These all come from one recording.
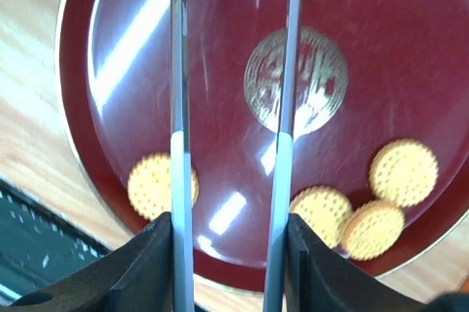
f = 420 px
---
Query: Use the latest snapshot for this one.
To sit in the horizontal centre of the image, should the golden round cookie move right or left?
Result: left
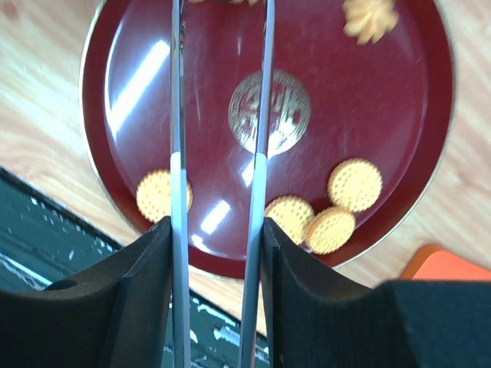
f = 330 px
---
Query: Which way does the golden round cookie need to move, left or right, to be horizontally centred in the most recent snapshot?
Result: left
